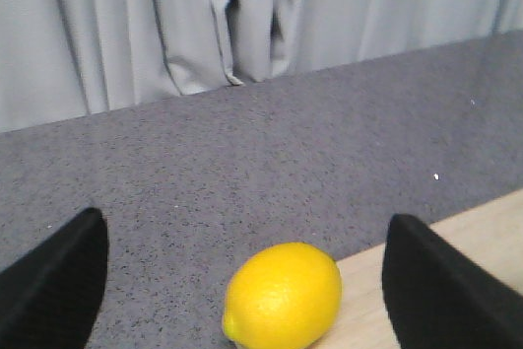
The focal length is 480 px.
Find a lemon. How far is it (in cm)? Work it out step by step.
Pixel: (283, 298)
Endpoints: (237, 271), (329, 327)
Span in pixels = √((329 - 237)² + (327 - 271)²) = 108 px
Physical span ≈ 7.0 cm
Depth = focal length × physical span / span in pixels = 480 × 7.0 / 108 = 31.1 cm
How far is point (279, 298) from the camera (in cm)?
30.4
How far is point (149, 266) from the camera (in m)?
0.42
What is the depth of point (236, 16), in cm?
62.8
